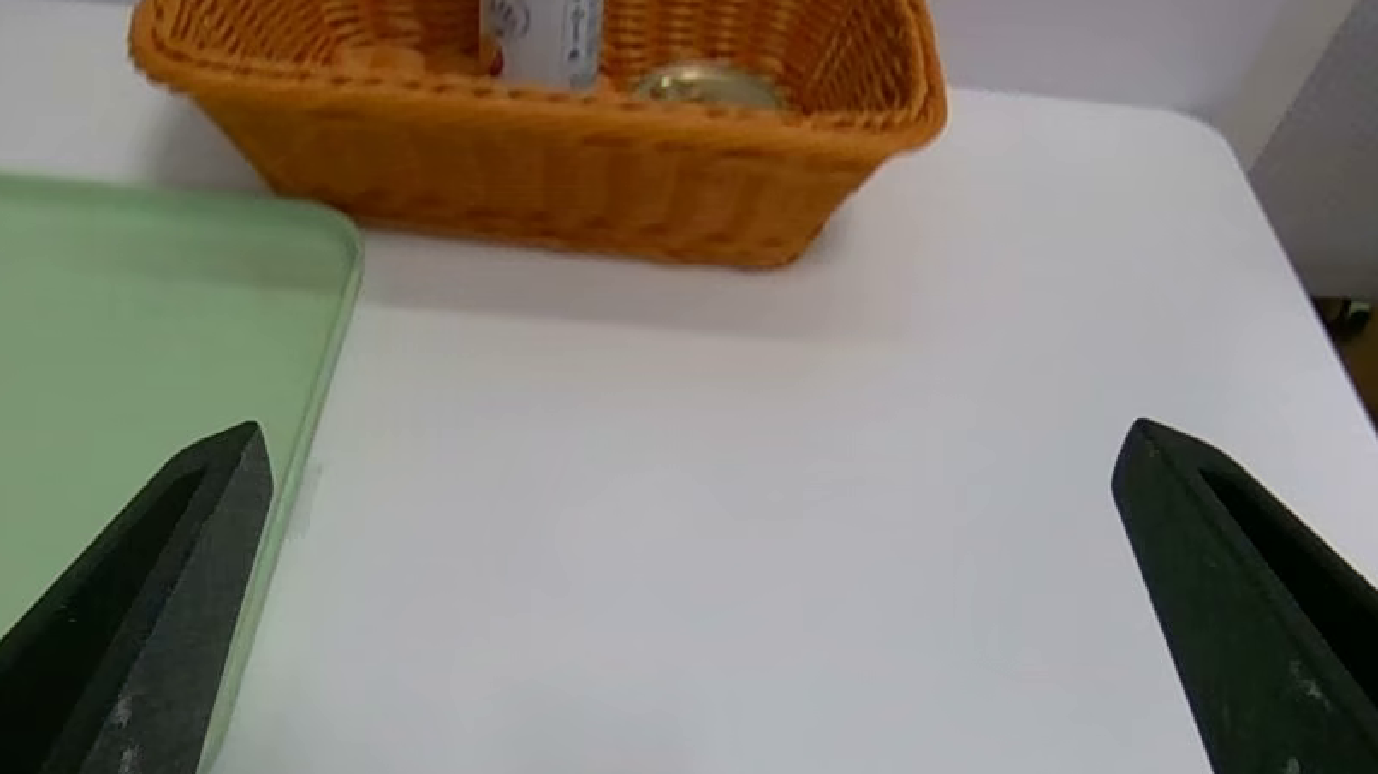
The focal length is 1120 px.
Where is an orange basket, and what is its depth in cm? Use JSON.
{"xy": [305, 16], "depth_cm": 50.4}
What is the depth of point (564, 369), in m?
0.423
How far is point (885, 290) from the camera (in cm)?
46.8
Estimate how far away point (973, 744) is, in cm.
33.2
